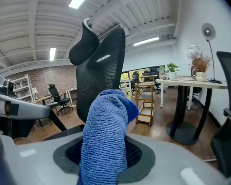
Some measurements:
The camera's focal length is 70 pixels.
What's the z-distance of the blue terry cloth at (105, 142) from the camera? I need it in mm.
Roughly 51 millimeters.
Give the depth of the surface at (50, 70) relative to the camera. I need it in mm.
That's 2773 millimeters.
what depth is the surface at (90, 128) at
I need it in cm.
The depth is 6.1 centimeters.
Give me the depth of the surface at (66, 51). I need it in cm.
Around 272.0 centimeters.
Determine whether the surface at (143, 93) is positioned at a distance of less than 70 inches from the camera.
Yep
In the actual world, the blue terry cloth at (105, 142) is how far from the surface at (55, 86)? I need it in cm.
453.7 centimeters
